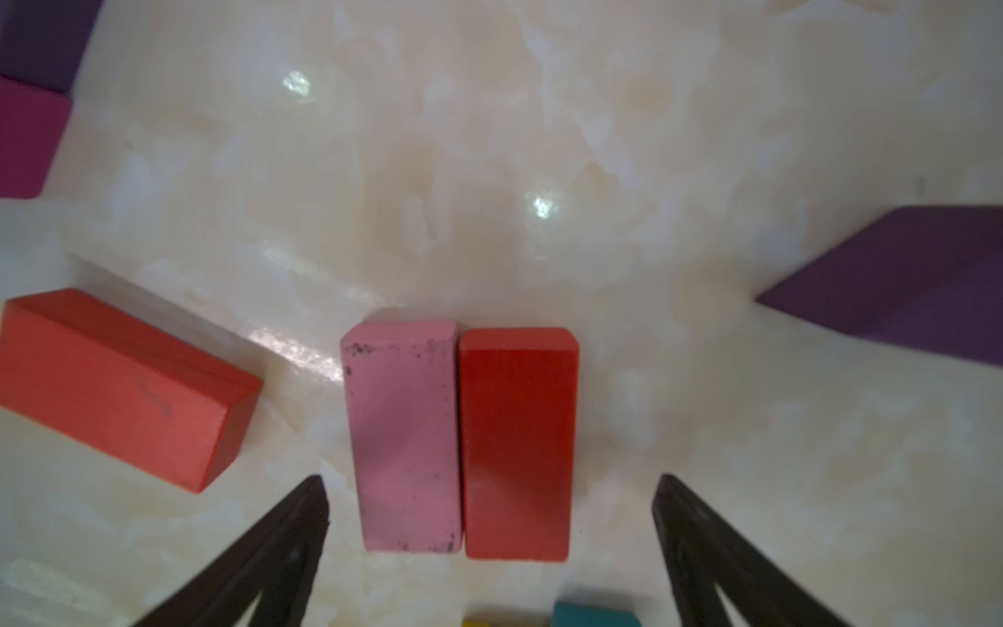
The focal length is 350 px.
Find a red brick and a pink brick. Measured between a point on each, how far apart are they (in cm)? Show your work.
Red brick: at (519, 439), depth ≈ 9.0 cm
Pink brick: at (401, 433), depth ≈ 9.1 cm
Offset across the image ≈ 3.0 cm
Depth offset = 9.1 - 9.0 = 0.1 cm
Distance = √(offset across the image² + depth offset²) = √(3.0² + 0.1²) = 3.0 cm
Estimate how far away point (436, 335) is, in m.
0.088
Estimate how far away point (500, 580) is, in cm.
12.1
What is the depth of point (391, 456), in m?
0.092
